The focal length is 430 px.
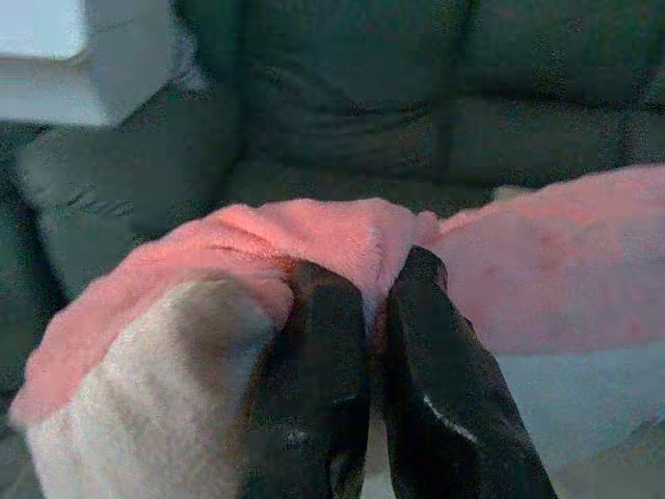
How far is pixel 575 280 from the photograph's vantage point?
115mm

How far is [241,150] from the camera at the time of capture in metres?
0.93

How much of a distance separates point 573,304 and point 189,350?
97mm

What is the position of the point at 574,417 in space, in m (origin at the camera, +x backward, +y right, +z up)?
(-0.104, 0.058, -0.042)

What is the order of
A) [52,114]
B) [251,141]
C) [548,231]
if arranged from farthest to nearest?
[251,141]
[52,114]
[548,231]

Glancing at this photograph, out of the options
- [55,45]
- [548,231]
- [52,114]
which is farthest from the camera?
[52,114]

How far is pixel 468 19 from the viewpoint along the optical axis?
936mm

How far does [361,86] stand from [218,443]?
0.95 meters

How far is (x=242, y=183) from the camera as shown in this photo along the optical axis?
0.83 m

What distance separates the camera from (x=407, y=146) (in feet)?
3.26

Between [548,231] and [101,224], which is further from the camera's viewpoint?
[101,224]

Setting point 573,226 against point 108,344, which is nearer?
point 108,344

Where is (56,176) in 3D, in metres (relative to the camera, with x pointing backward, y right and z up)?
(-0.543, -0.362, 0.091)

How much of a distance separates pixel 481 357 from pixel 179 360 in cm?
4.5

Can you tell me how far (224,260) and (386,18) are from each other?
0.94 meters

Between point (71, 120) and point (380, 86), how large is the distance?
608 mm

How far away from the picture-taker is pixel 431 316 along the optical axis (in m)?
0.07

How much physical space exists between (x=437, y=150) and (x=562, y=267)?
3.125ft

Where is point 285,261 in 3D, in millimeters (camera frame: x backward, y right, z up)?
(-89, -11, -3)

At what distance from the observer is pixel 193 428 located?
61 mm

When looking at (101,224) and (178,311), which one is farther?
(101,224)

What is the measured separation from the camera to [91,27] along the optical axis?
49.2 centimetres

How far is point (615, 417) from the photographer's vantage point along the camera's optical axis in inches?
4.18
